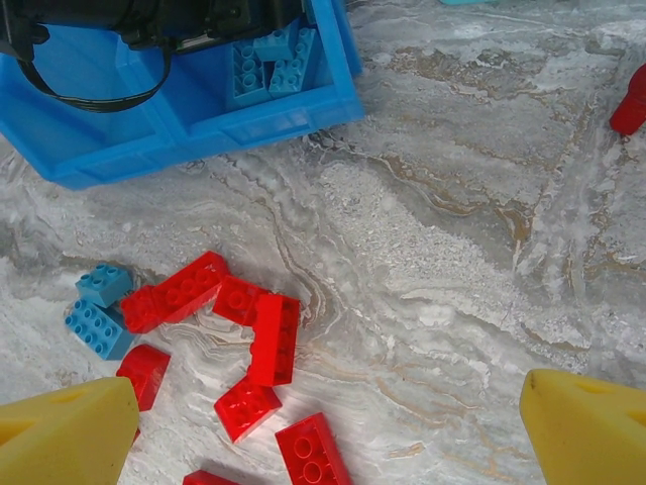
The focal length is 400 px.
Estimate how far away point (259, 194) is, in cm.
35.2
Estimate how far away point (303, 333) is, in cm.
30.5
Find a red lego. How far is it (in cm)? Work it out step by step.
Location: (313, 459)
Endpoints: (287, 468), (336, 447)
Apparent size = √((336 − 287)² + (468 − 447)²) = 53 px
Physical size ≈ 3.7 cm
Distance from the camera = focal length × physical size ÷ apparent size = 400 × 3.7 ÷ 53 = 27.9 cm
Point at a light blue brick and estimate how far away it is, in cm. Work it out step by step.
Location: (273, 47)
Endpoints: (257, 56), (297, 37)
Apparent size = √((297 − 257)² + (56 − 37)²) = 44 px
Physical size ≈ 3.8 cm
Distance from the camera = focal length × physical size ÷ apparent size = 400 × 3.8 ÷ 44 = 34.5 cm
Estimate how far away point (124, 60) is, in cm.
28.4
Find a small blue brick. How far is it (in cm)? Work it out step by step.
Location: (106, 285)
Endpoints: (84, 298), (125, 271)
Apparent size = √((125 − 84)² + (298 − 271)²) = 49 px
Physical size ≈ 4.3 cm
Distance from the camera = focal length × physical size ÷ apparent size = 400 × 4.3 ÷ 49 = 35.1 cm
